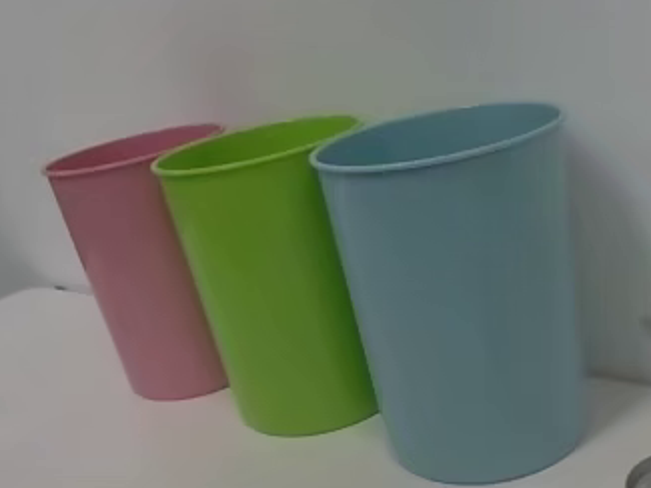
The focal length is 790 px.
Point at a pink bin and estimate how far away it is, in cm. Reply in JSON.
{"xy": [119, 221], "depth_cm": 65.4}
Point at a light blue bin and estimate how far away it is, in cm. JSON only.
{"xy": [459, 265], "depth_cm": 47.0}
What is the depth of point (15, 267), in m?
1.152
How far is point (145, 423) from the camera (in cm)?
70.9
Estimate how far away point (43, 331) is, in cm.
100.5
